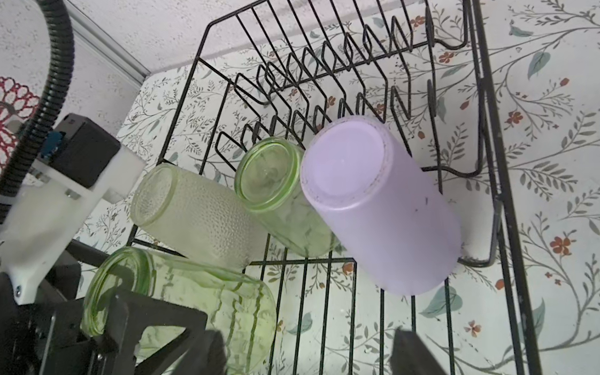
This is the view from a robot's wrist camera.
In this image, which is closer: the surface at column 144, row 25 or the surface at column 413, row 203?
the surface at column 413, row 203
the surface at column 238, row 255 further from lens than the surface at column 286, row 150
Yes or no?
yes
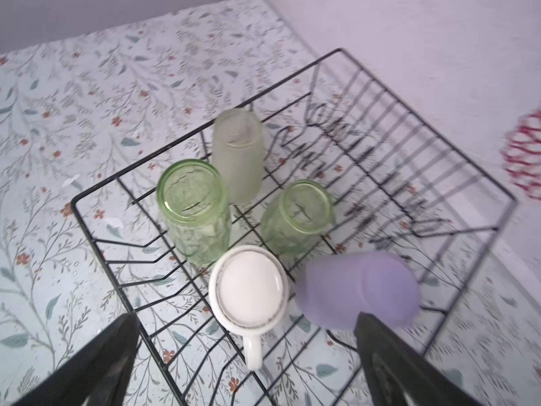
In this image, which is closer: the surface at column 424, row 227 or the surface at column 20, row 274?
the surface at column 20, row 274
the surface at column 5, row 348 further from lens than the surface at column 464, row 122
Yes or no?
no
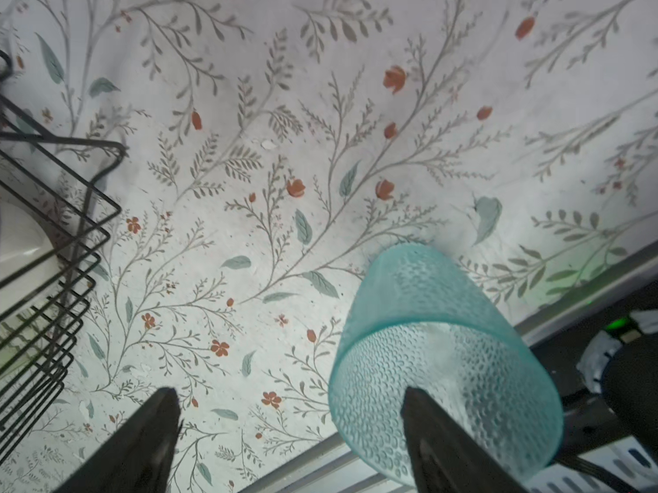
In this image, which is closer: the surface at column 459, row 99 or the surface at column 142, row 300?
the surface at column 459, row 99
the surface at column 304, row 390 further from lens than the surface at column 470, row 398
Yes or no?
yes
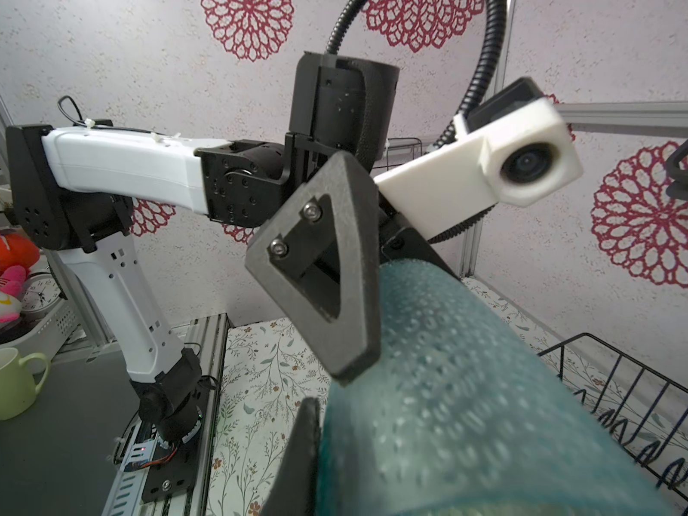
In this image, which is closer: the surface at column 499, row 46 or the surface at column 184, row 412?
the surface at column 499, row 46
